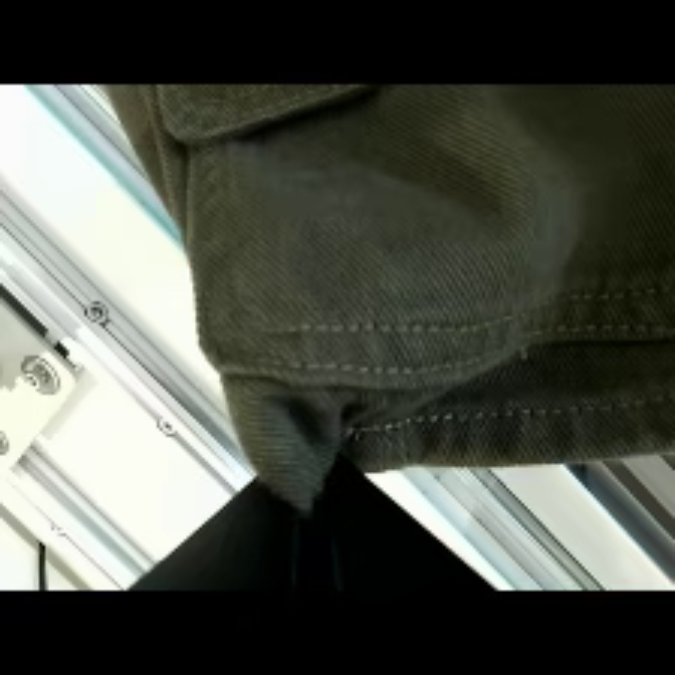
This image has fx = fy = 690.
Need to know the nearer one: pixel (137, 561) or pixel (218, 408). -> Pixel (218, 408).
